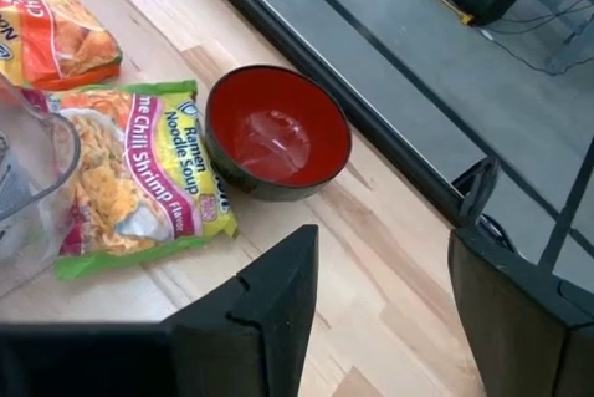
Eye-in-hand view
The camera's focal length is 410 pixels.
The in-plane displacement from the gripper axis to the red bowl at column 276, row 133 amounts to 70 millimetres to the left and 31 millimetres down.
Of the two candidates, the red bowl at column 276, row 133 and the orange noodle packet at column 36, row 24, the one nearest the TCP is the red bowl.
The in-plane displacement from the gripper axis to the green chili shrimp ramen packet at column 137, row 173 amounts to 154 millimetres to the left and 39 millimetres down.
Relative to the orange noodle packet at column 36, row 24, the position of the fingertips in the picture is lower.
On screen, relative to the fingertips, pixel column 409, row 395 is lower.
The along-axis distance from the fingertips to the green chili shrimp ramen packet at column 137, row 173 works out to 160 millimetres.
